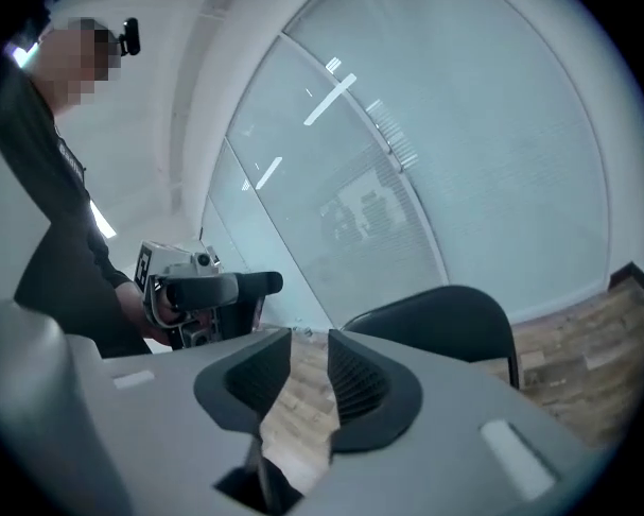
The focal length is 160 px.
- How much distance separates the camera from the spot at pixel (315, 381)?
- That's 1.176 m.
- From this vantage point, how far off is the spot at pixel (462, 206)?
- That's 0.612 m.
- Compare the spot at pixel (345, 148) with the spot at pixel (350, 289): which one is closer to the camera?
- The spot at pixel (345, 148) is closest.
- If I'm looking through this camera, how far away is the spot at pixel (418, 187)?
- The spot at pixel (418, 187) sits about 0.697 m away.
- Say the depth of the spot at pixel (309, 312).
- That's 1.783 m.
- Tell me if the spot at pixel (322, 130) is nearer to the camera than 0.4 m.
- no
